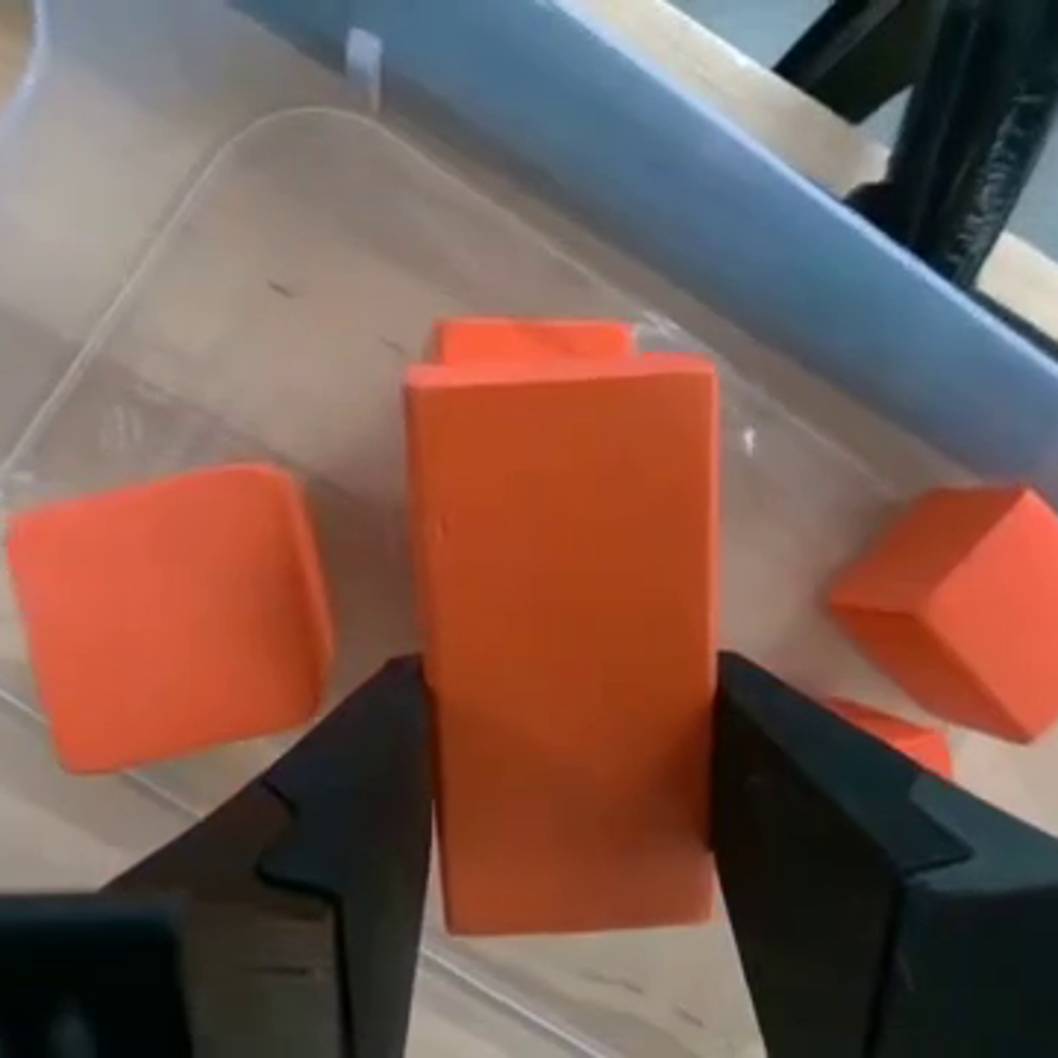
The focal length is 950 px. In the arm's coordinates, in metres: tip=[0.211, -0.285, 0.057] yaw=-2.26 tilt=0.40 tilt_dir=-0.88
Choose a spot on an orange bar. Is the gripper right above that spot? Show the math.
Orange bar: pixel (565, 601)
Where the gripper would land: (567, 691)
Offset right in the image ~ -0.004 m
Offset up in the image ~ 0.011 m
Image right, in the arm's axes = (cos(yaw), sin(yaw)) = (cos(-2.26), sin(-2.26)) = (-0.636, -0.772)
Image up, in the arm's axes = (-sin(yaw), cos(yaw)) = (0.772, -0.636)
Move = offset right * image right + offset up * image up = -0.004 * (-0.636, -0.772) + 0.011 * (0.772, -0.636) = (0.011, -0.004) m
Target = tip + move = (0.211, -0.285) + (0.011, -0.004) = (0.222, -0.289) m
Length of the move = sqrt(0.011**2 + (-0.004)**2) = 0.012 m
Lined up (within 0.02 m)? 0.012 < 0.02, so yes
